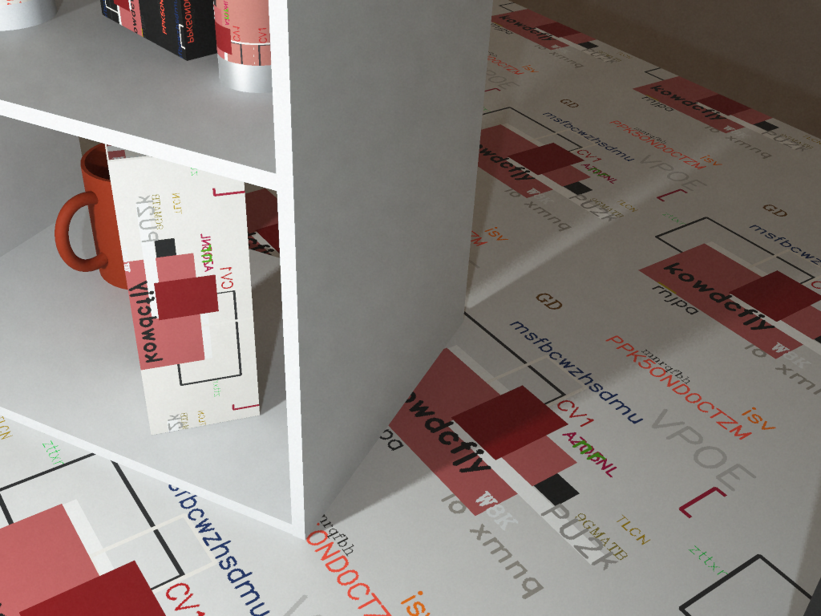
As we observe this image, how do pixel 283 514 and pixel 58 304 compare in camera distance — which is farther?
pixel 58 304

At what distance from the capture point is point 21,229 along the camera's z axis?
2.613ft

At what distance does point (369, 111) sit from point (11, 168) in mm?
419

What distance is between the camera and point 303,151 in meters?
0.426

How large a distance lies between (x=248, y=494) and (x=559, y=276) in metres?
0.354

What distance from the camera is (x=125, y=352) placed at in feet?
2.259

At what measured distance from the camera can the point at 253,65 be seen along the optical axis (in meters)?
0.492

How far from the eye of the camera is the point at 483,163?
980 mm

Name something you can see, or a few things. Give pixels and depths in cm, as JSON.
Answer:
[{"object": "box", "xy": [187, 289], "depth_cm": 56.4}]

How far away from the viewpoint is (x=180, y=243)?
545 millimetres

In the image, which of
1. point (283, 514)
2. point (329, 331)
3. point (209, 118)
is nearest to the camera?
point (209, 118)

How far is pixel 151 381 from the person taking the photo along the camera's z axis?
1.950 feet

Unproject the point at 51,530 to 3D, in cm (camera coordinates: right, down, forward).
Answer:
(-21.4, 13.3, 56.3)

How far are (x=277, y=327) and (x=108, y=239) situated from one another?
0.148m

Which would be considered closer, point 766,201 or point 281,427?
point 281,427

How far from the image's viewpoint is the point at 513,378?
27.44 inches

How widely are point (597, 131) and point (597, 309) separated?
1.147ft

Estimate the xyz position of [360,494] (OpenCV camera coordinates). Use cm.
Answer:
(-3.2, 11.8, 59.7)
